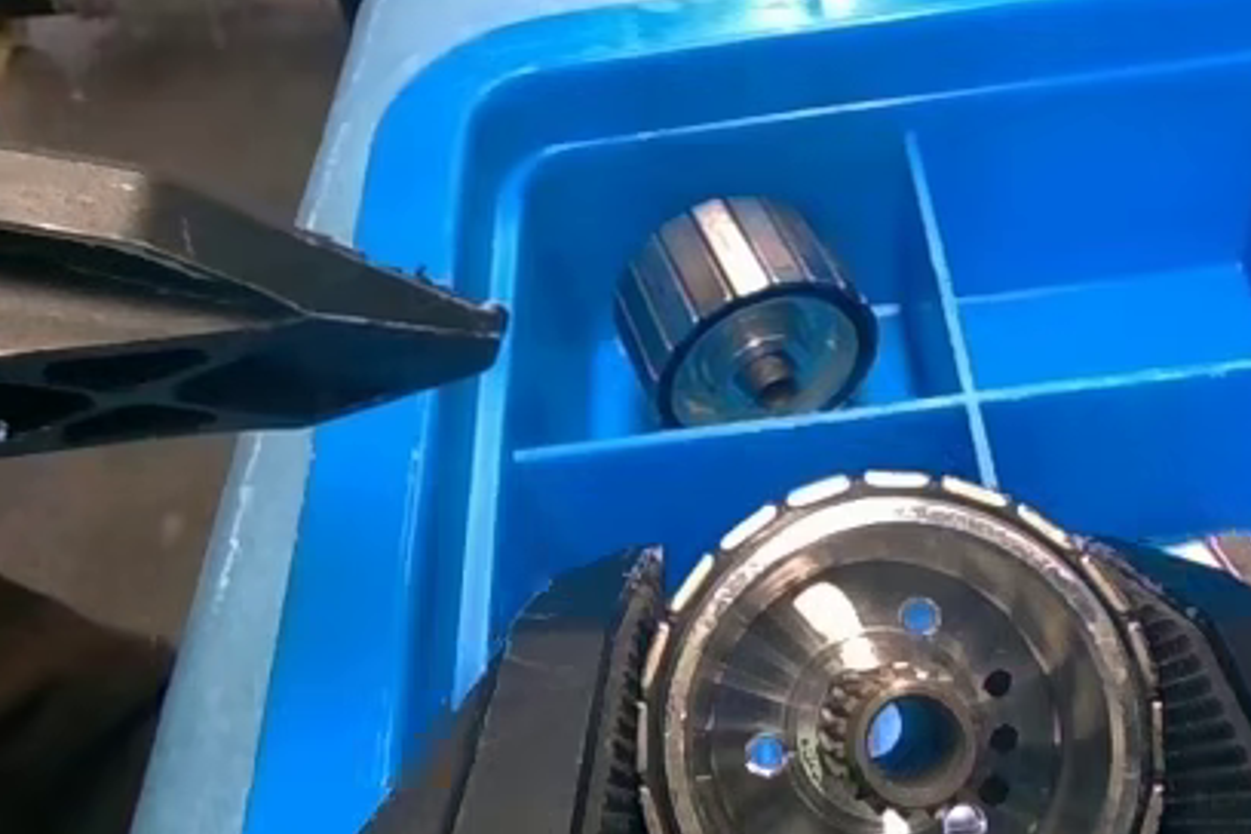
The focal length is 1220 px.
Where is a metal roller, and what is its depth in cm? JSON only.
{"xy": [906, 722], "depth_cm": 8.2}
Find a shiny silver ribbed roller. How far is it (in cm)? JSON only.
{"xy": [740, 320], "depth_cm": 16.1}
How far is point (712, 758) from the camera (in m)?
0.082
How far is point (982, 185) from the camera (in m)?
0.178
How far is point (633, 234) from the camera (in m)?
0.177
